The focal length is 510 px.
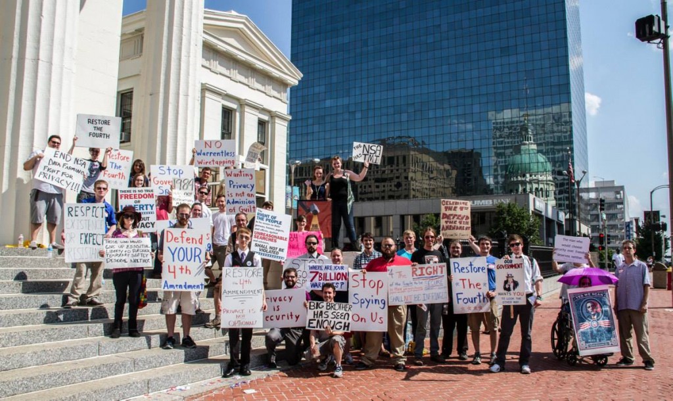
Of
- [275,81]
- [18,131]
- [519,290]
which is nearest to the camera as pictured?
[519,290]

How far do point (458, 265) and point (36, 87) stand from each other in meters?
9.52

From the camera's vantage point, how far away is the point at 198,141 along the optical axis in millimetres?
12281

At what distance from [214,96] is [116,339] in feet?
93.8

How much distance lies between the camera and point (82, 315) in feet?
25.2

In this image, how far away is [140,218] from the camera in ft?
28.3

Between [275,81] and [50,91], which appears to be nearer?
[50,91]

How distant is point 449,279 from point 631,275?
132 inches

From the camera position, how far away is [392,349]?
870cm

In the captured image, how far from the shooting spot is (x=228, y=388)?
23.1 ft

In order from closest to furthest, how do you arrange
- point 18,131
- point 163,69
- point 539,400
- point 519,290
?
1. point 539,400
2. point 519,290
3. point 18,131
4. point 163,69

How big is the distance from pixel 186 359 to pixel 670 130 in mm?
17193

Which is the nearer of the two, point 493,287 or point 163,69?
point 493,287

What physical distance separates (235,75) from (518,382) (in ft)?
105

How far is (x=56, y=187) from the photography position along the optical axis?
9656 mm

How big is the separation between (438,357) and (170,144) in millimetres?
9647

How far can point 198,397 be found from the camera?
6.57 metres

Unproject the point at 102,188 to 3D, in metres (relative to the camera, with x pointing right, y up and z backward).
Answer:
(-3.79, 0.20, -8.26)

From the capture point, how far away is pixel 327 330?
817cm

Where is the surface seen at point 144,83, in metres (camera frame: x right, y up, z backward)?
(-5.69, 3.49, -15.17)

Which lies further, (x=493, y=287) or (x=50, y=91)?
(x=50, y=91)

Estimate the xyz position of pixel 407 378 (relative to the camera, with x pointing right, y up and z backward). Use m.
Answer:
(1.11, -2.78, -7.98)

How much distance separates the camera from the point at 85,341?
7004 millimetres
